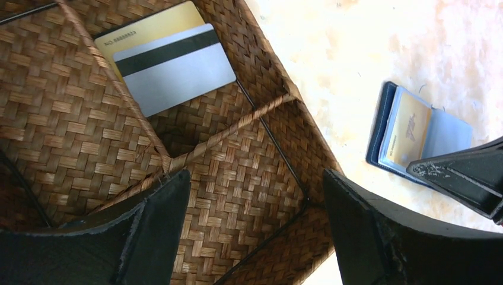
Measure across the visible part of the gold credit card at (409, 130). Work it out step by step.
Real size ≈ 8.6 cm
Endpoints: (401, 165), (417, 98)
Size in pixels = √((417 − 401)² + (165 − 98)²) = 69 px
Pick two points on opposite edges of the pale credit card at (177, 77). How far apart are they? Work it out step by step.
Real size ≈ 5.5 cm
Endpoints: (162, 38), (187, 100)
Size in pixels = √((187 − 162)² + (100 − 38)²) = 67 px
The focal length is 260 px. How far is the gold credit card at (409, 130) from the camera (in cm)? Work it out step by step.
Depth = focal length × real size / size in pixels = 260 × 8.6 / 69 = 32.4 cm
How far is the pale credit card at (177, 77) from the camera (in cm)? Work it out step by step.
Depth = focal length × real size / size in pixels = 260 × 5.5 / 67 = 21.3 cm
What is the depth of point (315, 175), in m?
0.22
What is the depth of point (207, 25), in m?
0.22
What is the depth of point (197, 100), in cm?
22.6
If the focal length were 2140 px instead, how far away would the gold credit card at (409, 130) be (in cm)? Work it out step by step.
Depth = focal length × real size / size in pixels = 2140 × 8.6 / 69 = 266.7 cm
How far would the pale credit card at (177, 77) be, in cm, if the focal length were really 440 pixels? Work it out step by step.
Depth = focal length × real size / size in pixels = 440 × 5.5 / 67 = 36.1 cm
